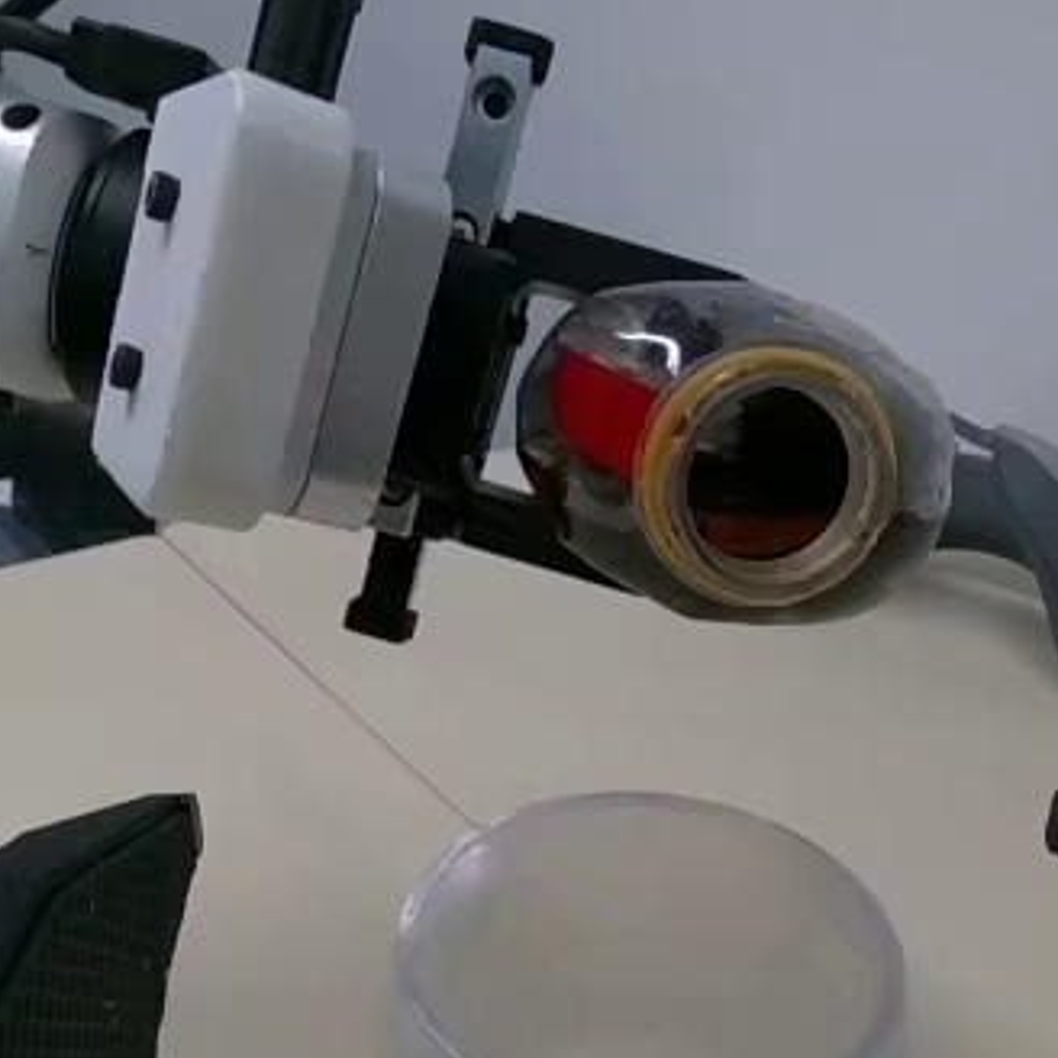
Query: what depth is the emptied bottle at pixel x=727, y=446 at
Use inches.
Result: 5.8 inches.
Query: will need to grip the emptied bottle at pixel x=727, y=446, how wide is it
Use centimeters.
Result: 4.1 centimeters.
